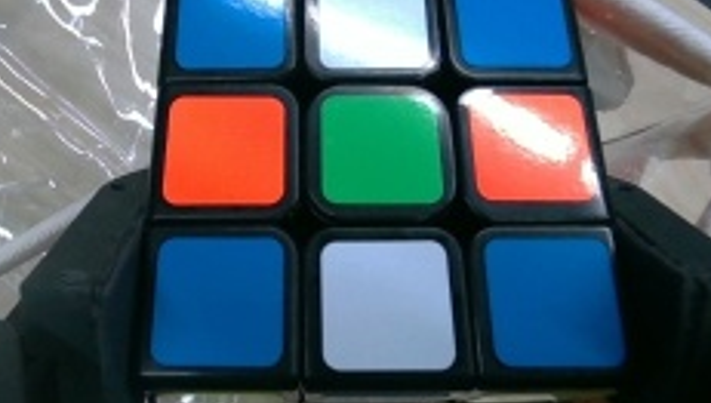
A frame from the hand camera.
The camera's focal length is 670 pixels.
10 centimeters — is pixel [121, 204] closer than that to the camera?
yes
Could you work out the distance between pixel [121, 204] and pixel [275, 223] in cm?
It comes to 2.1 centimeters.
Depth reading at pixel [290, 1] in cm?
The depth is 7.9 centimeters.
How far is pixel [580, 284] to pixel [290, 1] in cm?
About 4.5 centimeters.
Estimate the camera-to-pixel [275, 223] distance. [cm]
Estimated at 7.0 centimeters.
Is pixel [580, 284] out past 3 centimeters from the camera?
yes
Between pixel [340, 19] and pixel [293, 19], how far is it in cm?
They're about 0.5 centimeters apart.
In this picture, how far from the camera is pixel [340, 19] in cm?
Around 7.8 centimeters.
